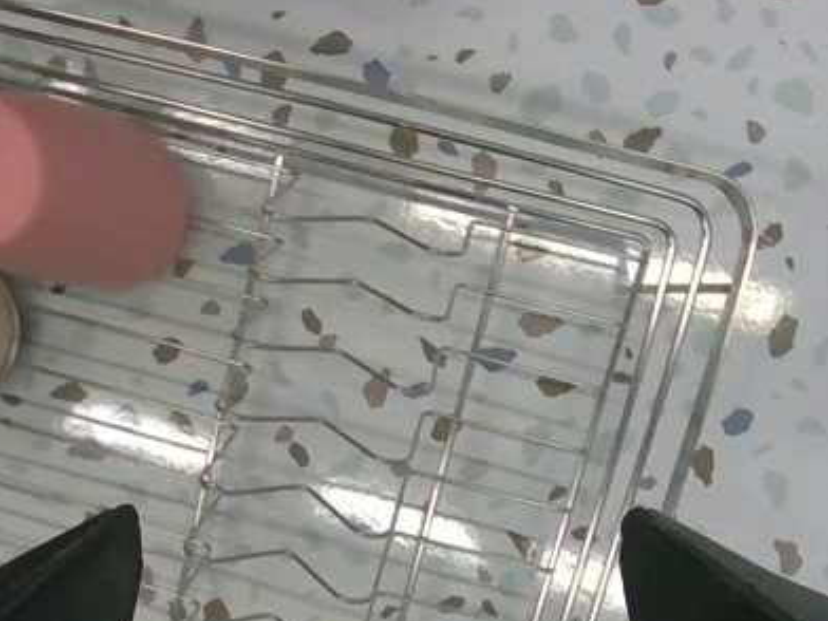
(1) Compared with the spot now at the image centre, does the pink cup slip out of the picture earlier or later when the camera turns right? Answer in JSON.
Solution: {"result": "earlier"}
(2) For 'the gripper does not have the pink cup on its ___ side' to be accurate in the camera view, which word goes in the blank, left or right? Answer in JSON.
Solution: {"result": "right"}
